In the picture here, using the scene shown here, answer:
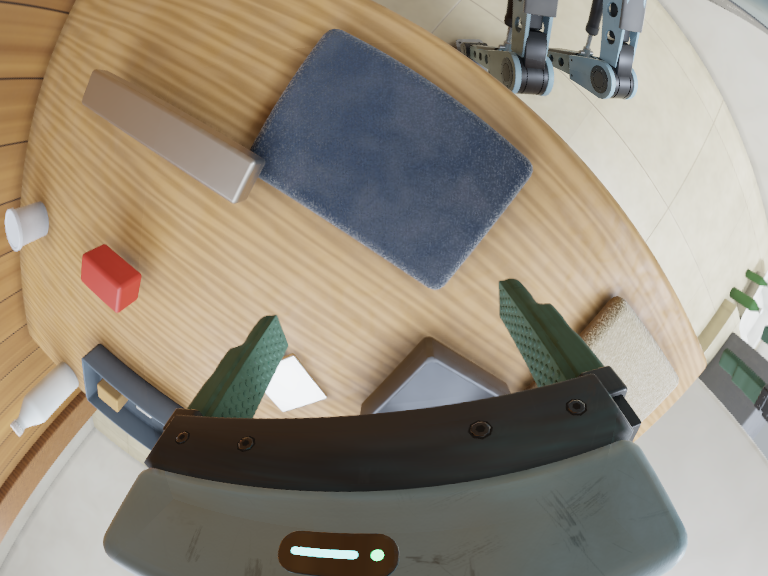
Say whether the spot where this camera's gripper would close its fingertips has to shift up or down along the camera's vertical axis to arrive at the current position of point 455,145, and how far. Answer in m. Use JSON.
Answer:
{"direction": "up", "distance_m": 0.149}

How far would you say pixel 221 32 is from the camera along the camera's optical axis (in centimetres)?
24.2

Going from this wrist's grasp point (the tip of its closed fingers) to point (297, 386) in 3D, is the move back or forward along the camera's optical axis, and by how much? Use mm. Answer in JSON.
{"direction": "forward", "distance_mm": 273}

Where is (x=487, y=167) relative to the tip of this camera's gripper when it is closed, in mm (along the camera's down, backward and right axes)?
(-131, -125, 99)

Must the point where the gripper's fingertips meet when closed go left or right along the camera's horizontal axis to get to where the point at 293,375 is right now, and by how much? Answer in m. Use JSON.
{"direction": "left", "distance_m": 0.129}

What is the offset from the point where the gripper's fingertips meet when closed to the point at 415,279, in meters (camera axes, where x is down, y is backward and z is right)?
(-0.024, -0.208, 0.035)

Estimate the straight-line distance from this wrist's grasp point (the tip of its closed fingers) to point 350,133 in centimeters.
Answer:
20.2

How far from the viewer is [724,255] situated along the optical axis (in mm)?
997

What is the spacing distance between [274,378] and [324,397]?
3.08 inches

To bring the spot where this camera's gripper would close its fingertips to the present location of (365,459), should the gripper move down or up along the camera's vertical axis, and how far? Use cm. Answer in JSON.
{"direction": "down", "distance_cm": 1.9}

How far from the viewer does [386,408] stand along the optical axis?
0.438m

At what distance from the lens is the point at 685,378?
42.7cm

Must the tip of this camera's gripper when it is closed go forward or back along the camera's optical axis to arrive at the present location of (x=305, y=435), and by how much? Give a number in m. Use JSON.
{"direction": "back", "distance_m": 0.092}

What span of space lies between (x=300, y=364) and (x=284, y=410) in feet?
0.342

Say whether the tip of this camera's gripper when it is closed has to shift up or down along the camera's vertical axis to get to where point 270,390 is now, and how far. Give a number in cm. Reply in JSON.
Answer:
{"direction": "down", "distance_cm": 14.1}

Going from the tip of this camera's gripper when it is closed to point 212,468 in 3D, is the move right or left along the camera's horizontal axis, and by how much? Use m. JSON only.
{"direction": "left", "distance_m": 0.039}

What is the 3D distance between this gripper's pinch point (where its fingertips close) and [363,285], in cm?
21.6

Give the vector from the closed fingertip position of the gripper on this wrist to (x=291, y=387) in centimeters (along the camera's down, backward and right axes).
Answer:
(13.2, -27.5, -13.7)

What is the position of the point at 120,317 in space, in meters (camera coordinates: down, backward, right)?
(0.051, -0.407, -0.460)
